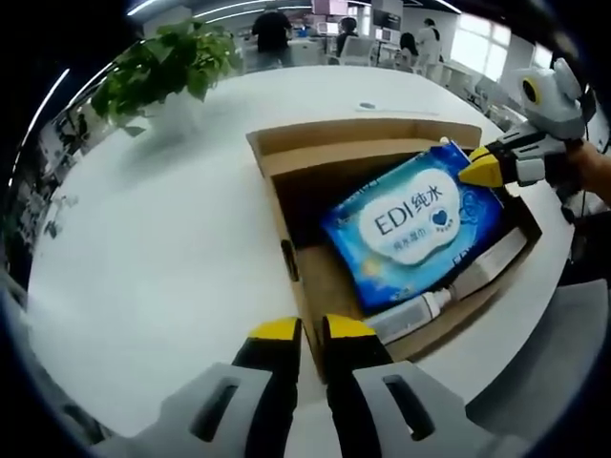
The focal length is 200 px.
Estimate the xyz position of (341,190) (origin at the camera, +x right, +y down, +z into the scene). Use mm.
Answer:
(28, -36, 193)

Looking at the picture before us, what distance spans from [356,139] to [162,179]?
0.365 m

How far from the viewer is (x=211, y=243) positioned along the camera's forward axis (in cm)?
22.7

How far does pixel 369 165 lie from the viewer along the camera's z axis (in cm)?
17.9

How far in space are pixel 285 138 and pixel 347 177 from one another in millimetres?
152

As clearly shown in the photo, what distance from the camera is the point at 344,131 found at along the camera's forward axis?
0.983ft

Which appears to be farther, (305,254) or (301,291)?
(305,254)

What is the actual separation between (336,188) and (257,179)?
146 mm

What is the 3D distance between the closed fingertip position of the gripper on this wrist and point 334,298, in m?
0.068

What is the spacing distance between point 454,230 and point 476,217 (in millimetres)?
31

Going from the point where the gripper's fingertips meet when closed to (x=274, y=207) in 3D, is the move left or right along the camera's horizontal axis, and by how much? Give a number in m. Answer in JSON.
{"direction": "left", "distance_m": 0.024}

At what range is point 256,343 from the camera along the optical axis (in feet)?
0.238

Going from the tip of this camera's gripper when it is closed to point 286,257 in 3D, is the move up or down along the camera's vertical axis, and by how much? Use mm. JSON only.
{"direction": "up", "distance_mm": 31}

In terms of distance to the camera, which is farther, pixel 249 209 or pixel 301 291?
pixel 249 209

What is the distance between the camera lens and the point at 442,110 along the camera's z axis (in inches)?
19.45

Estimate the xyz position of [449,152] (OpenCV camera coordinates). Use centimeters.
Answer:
(14.2, -7.8, 16.4)

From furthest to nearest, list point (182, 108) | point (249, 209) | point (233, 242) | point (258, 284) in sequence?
1. point (182, 108)
2. point (249, 209)
3. point (233, 242)
4. point (258, 284)

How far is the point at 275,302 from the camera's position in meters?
0.189

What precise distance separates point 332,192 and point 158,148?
47.7 cm

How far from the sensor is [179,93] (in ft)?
0.917

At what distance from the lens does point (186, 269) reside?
207 millimetres

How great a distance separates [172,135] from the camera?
0.364m

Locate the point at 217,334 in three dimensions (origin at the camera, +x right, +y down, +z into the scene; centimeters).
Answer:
(-9.7, 10.9, 16.8)

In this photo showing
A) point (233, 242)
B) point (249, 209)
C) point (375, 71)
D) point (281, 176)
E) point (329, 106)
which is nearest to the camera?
point (281, 176)

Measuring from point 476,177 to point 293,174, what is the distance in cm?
17.5

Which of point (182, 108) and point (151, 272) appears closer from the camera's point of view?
point (151, 272)

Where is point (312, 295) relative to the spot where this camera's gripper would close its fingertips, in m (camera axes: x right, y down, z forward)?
(0.002, 0.015, 0.064)
